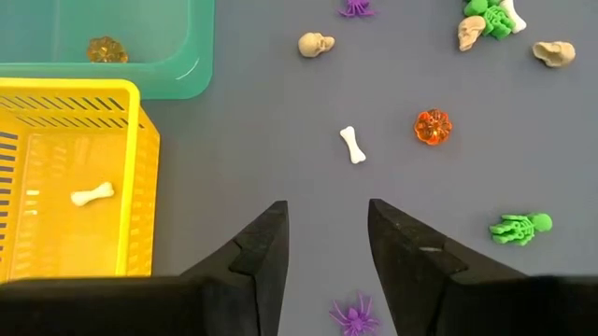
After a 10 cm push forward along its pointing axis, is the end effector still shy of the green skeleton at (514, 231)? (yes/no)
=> No.
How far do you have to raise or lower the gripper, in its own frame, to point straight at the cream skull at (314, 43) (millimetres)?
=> The TCP, moving up or down in the gripper's own frame to center on the cream skull at (314, 43), needs to go 62 mm up.
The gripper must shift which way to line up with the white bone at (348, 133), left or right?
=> In this image, the white bone at (348, 133) sits on the gripper's right.
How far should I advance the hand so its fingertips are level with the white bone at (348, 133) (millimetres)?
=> Along where the gripper points, the separation between its tips and the white bone at (348, 133) is 104 mm.
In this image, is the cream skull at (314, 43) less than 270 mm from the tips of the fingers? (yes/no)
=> Yes.
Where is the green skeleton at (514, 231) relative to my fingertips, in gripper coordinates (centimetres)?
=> The hand-frame displacement from the fingertips to the green skeleton at (514, 231) is 12.8 cm right, 5.1 cm down and 7.0 cm forward.
